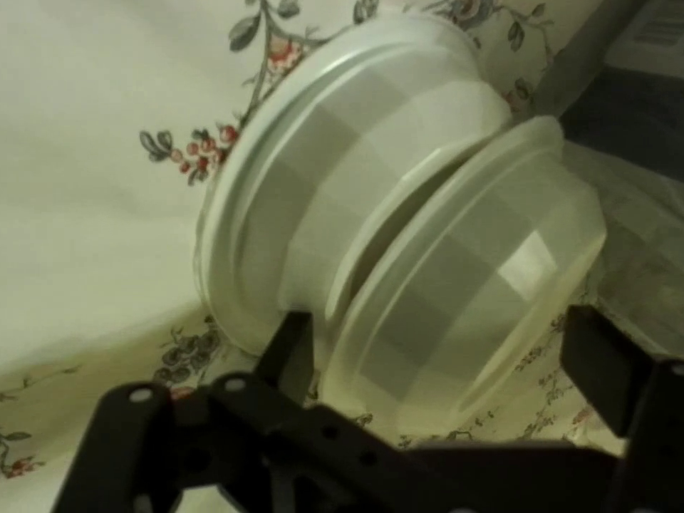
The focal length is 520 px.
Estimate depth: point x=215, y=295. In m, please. 0.156 meters
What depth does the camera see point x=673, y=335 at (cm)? 37.7 centimeters
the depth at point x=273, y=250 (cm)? 15.0 centimeters
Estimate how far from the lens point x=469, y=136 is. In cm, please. 13.7 centimeters
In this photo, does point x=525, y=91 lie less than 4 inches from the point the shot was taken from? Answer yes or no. No
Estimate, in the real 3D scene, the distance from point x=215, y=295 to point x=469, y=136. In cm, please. 8.5 centimeters
